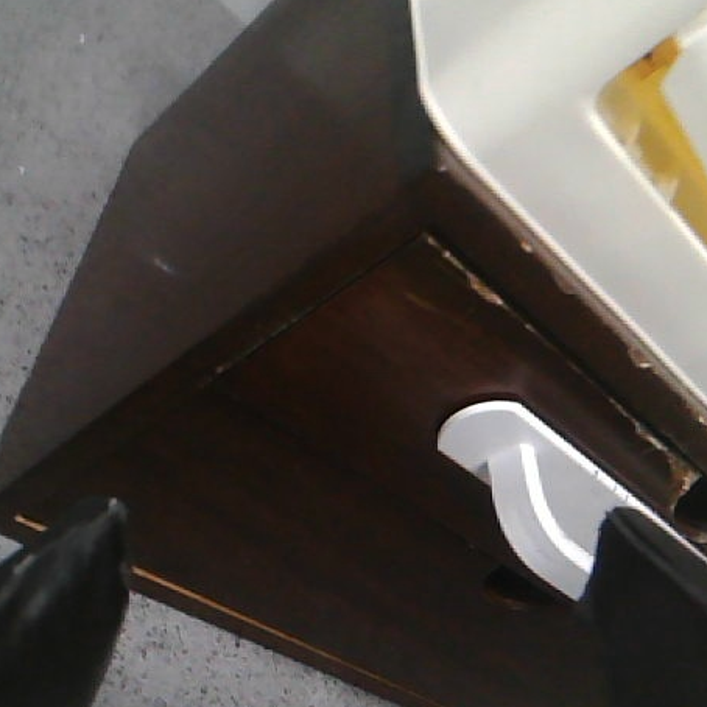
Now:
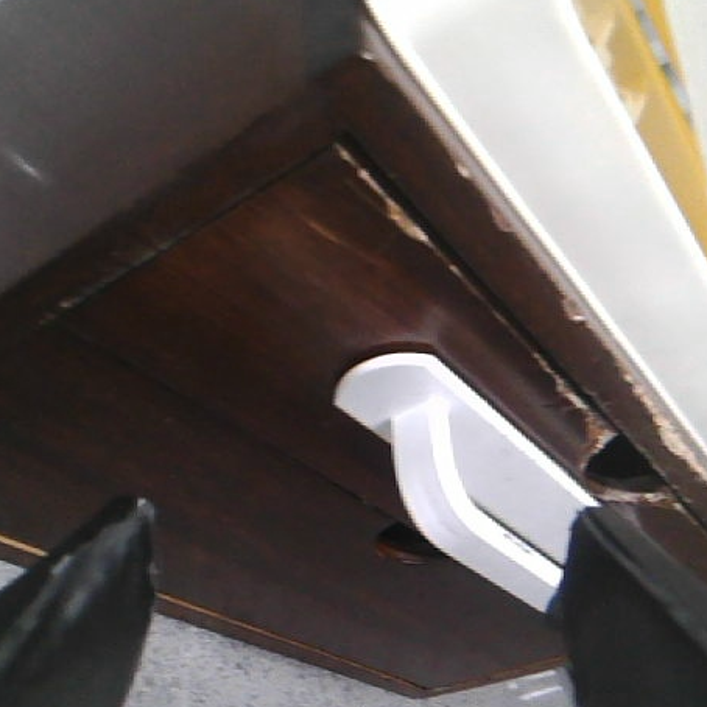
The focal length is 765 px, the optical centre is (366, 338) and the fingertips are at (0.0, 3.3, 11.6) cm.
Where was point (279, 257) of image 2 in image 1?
[385, 324]
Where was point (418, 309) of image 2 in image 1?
[502, 362]
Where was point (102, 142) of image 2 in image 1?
[235, 246]
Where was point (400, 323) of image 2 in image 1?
[488, 375]
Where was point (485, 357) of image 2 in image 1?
[566, 403]
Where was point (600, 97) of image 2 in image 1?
[635, 182]
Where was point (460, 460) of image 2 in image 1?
[551, 497]
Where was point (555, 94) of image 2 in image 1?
[595, 183]
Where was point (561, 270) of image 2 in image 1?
[623, 324]
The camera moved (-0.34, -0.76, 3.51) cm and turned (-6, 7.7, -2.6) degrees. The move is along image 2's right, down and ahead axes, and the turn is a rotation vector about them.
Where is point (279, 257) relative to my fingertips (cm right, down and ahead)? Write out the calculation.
Same point in image 1: (385, 324)
Lens distortion: small
Corrected for the turn = (385, 324) rotated by (6, -7.7, 2.6) degrees = (284, 242)
Shift in y = 242 - 257 = -15 px
Pixels from centre = 242 - 338 = -96 px
Depth = (focal length * move down - pixels from centre * move ahead) / shift = (765 * (-0.76) - (-96) * 3.51) / (-15) = (-581.4 - (-336.96)) / (-15) = -244.44 / (-15) = 16.3 cm
Right of the camera = (x - centre x) * depth / focal length = (279 - 366) * 16.3 / 765 = -1.9 cm
Down from the camera = (y - centre y) * depth / focal length = (257 - 338) * 16.3 / 765 = -1.7 cm
From the fingertips = (right, down, depth) - fingertips = (-1.9, -1.7, 16.3) - (0.0, 3.3, 11.6) = (-1.9, -5.0, 4.7) cm
Between the fingers? no
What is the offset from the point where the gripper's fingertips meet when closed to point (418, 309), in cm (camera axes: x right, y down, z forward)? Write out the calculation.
Same point in image 1: (502, 362)
Lens distortion: small
Corrected for the turn = (502, 362) rotated by (6, -7.7, 2.6) degrees = (399, 286)
Shift in y = 286 - 309 = -23 px
Pixels from centre = 286 - 338 = -52 px
Depth = (focal length * move down - pixels from centre * move ahead) / shift = (765 * (-0.76) - (-52) * 3.51) / (-23) = (-581.4 - (-182.52)) / (-23) = -398.88 / (-23) = 17.3 cm
Right of the camera = (x - centre x) * depth / focal length = (418 - 366) * 17.3 / 765 = 1.2 cm
Down from the camera = (y - centre y) * depth / focal length = (309 - 338) * 17.3 / 765 = -0.7 cm
From the fingertips = (right, down, depth) - fingertips = (1.2, -0.7, 17.3) - (0.0, 3.3, 11.6) = (1.2, -4.0, 5.7) cm
Between the fingers? no
